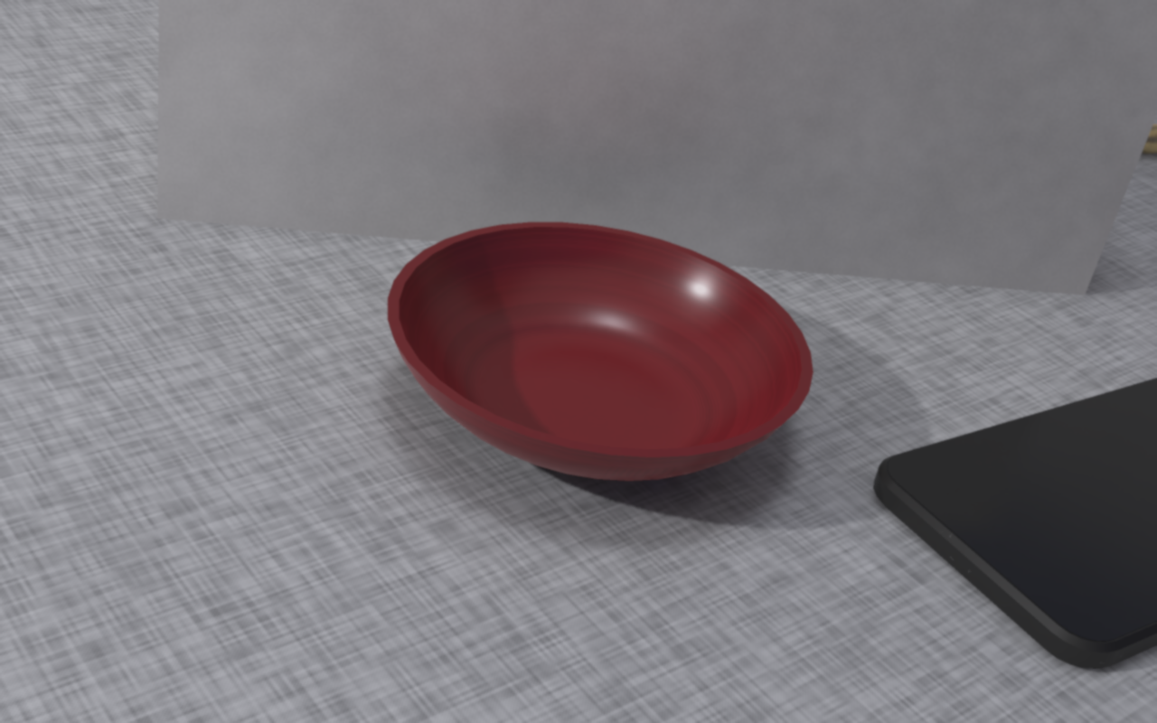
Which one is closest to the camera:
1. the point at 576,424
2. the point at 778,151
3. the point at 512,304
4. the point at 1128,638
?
the point at 1128,638

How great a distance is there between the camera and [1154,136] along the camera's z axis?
605 mm

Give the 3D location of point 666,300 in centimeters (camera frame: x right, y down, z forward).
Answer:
(2.5, -1.7, 41.9)

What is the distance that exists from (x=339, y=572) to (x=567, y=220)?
16.7 centimetres

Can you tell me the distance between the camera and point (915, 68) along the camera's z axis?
0.442 metres

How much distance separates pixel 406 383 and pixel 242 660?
10.8 cm

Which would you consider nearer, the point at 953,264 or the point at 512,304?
the point at 512,304

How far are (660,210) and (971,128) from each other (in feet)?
0.323

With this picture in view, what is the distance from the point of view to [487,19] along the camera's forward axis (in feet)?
1.372

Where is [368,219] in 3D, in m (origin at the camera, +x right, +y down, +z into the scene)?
(-0.064, -0.043, 0.449)

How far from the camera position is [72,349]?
0.379 meters

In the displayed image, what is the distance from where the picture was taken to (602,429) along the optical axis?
1.244 feet

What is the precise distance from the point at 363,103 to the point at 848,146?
14.7cm

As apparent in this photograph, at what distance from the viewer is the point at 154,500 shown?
335mm

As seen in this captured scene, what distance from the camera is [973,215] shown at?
1.552 feet

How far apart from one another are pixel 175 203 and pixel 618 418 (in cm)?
15.3

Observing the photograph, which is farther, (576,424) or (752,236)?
(752,236)

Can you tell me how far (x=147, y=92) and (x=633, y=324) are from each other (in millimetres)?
205

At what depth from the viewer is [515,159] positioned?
1.455ft

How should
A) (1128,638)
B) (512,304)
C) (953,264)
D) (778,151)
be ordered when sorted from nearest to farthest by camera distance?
1. (1128,638)
2. (512,304)
3. (778,151)
4. (953,264)

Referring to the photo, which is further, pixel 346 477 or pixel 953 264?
pixel 953 264

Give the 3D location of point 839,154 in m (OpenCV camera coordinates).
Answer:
(0.080, -0.063, 0.455)

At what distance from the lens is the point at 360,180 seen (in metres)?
0.441
